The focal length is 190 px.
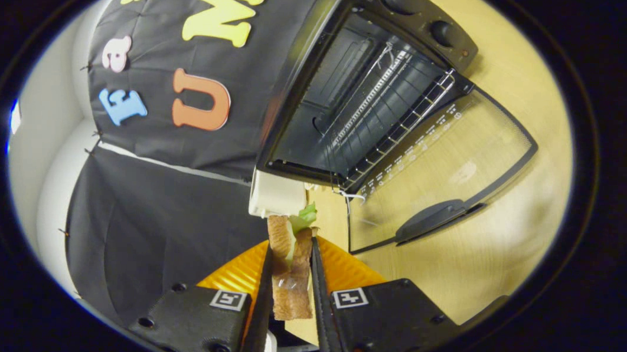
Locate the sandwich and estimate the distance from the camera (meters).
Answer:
(290, 269), 0.113 meters

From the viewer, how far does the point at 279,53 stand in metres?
0.52

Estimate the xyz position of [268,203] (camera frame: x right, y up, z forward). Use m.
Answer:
(-0.111, -0.080, 0.462)

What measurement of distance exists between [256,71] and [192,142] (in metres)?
0.52

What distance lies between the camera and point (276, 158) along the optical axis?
25.6 centimetres

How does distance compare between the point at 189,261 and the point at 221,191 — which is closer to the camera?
the point at 189,261

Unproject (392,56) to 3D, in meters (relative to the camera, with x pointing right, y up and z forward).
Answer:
(0.132, 0.209, 0.221)

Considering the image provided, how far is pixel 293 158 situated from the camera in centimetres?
27.6

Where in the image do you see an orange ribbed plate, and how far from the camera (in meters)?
(237,271), 0.086 meters

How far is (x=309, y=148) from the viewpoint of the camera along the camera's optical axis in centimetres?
31.3

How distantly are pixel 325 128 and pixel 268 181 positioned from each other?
0.745 feet

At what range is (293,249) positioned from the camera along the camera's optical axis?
121 mm

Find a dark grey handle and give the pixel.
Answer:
(432,217)

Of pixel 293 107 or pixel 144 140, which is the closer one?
pixel 293 107

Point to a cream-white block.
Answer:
(276, 195)

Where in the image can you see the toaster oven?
(382, 68)

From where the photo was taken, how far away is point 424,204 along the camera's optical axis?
20.8cm

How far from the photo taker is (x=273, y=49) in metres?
0.51

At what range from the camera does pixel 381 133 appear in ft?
0.88

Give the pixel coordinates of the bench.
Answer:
(506, 97)

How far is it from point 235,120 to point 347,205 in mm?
630

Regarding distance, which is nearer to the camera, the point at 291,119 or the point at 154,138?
the point at 291,119

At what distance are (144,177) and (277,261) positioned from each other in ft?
3.75
